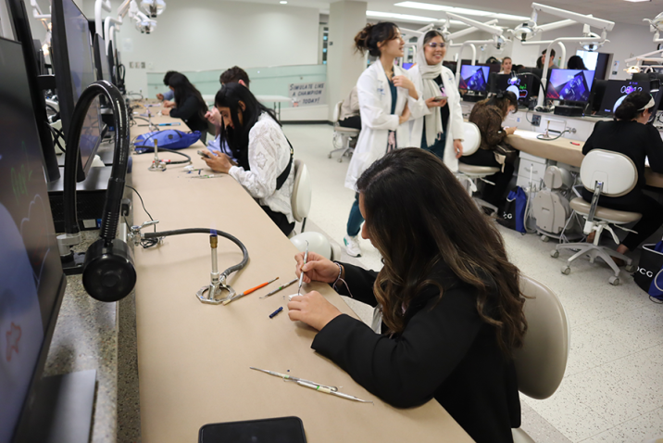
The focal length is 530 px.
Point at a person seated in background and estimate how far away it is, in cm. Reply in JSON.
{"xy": [256, 152], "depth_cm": 279.0}
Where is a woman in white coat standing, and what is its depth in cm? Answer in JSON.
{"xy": [379, 111], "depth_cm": 363.6}
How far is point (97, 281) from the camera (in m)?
1.137
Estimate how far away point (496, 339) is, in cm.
140.2
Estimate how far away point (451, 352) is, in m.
1.304
